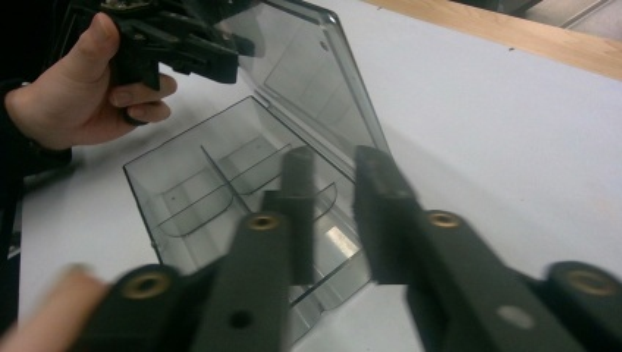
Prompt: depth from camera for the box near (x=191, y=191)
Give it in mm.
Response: 282 mm

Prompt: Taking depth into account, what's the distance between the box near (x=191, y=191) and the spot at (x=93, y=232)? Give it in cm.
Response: 8.9 cm

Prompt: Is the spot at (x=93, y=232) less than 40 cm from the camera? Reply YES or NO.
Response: YES

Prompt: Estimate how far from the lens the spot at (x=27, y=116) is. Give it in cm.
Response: 26.6 cm

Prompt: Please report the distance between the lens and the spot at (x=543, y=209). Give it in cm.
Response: 21.1 cm

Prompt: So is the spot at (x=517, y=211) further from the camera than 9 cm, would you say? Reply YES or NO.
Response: YES

